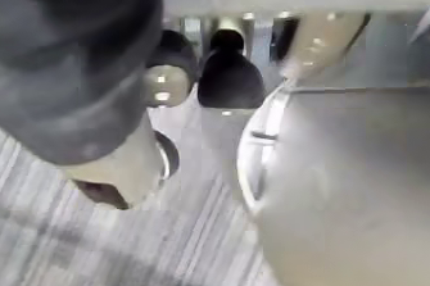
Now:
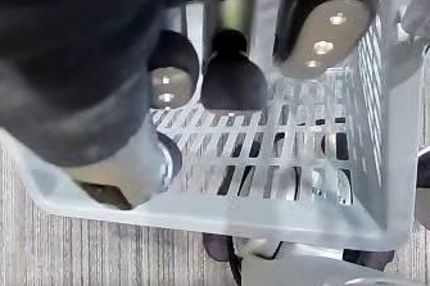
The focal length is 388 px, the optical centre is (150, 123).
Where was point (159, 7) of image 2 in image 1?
on the gripper
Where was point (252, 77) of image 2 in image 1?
on the gripper
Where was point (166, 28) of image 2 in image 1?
on the gripper
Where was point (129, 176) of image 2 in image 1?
on the gripper
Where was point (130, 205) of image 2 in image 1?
on the gripper
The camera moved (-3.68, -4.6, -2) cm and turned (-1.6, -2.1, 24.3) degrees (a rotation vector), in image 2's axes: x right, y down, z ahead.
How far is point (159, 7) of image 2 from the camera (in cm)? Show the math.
Same point in image 1: it moves with the camera, so can't triangulate
Depth by eye ≈ 6.6 cm
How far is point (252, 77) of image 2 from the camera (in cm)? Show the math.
Same point in image 1: it moves with the camera, so can't triangulate
Depth by eye ≈ 11.9 cm
